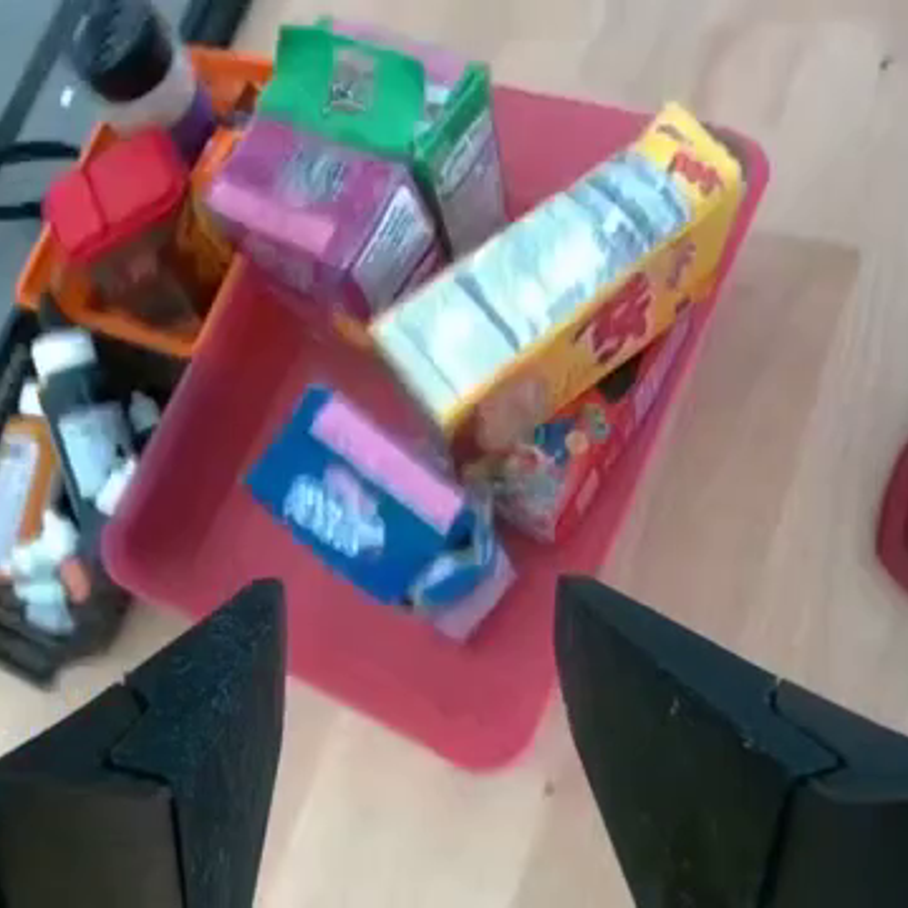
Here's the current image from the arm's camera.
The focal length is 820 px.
### closest to fingertips? the pink carton located at (314,205) / the blue-and-white carton located at (366,505)
Answer in a sentence.
The blue-and-white carton, it's closer.

### Alignment to the yellow carton located at (573,266), two components please: lateral and vertical. Tell me briefly.
Approximately 6.0 cm to the right and 2.7 cm up.

### gripper pushed 30 cm where it points... still short of the yellow carton located at (573,266)? Write 1 for yes and 0 for no.
0

### With a tolerance of 5 cm, is the gripper pointed at the green carton located at (387,92)? Write 1 for yes and 0 for no.
0

### How much farther forward along the gripper's axis is the green carton located at (387,92) than the fingertips? Tell me briefly.
21.7 cm along the approach axis.

